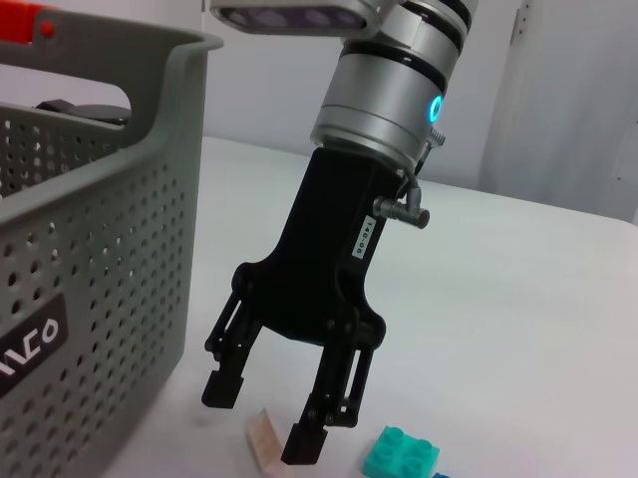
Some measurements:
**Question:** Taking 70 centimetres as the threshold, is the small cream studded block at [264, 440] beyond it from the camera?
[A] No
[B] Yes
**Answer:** A

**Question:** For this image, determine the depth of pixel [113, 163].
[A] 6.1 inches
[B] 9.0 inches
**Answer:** B

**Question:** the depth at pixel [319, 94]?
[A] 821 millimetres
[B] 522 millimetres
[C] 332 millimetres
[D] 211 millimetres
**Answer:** A

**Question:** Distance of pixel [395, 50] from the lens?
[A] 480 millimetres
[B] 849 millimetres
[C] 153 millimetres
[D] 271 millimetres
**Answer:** D

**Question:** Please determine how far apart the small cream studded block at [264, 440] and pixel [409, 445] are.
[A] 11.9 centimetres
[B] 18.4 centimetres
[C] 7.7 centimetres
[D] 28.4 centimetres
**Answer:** C

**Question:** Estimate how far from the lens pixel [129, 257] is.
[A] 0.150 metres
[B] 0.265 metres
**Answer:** B

